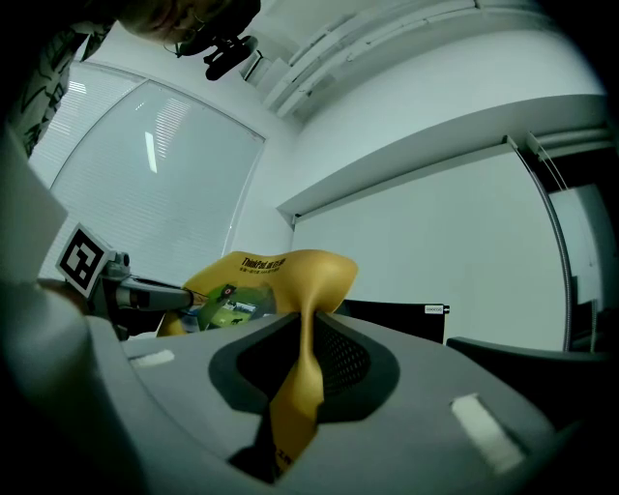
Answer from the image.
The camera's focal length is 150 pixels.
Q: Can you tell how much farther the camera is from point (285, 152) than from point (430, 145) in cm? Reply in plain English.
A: About 76.6 centimetres.
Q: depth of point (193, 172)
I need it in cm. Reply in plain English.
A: Depth: 67.9 centimetres.
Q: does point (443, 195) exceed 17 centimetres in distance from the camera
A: yes
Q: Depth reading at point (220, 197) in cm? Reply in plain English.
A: 78.7 centimetres from the camera.
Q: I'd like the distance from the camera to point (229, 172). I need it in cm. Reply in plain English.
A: Maybe 84.1 centimetres.
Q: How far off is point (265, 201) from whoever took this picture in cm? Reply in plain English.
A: Maybe 97.6 centimetres.
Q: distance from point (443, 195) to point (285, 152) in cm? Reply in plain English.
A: That's roughly 122.2 centimetres.
